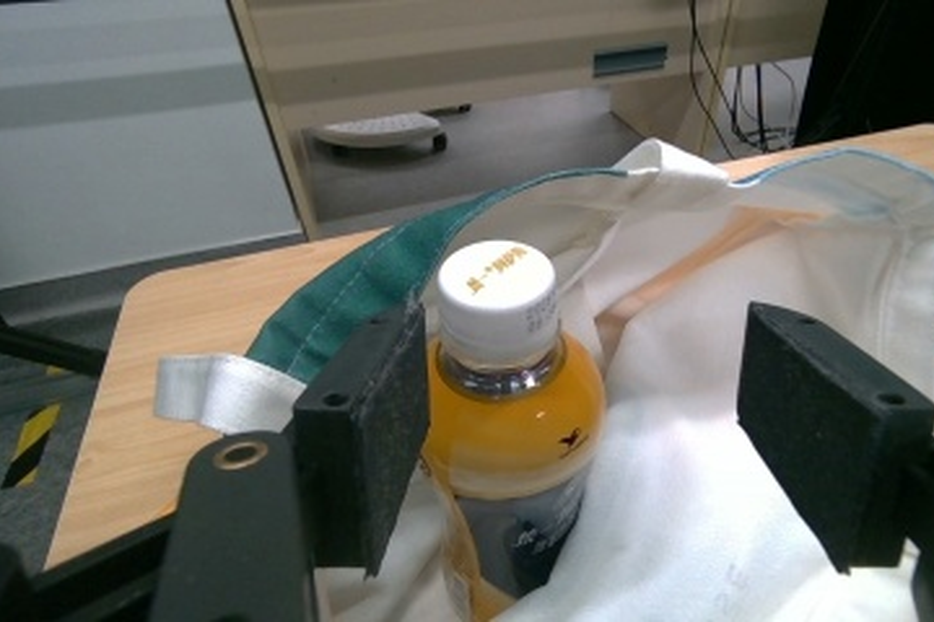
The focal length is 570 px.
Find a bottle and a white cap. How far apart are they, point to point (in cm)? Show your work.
Bottle: at (512, 374), depth ~ 14.4 cm
White cap: at (496, 281), depth ~ 13.6 cm
Offset in the image plane ~ 2.4 cm
Depth offset = 14.4 - 13.6 = 0.8 cm
Total distance = sqrt(offset in the image plane**2 + depth offset**2) = sqrt(2.4**2 + 0.8**2) = 2.5 cm
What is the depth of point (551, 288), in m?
0.136
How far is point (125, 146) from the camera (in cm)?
117.1
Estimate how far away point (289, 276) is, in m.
0.416
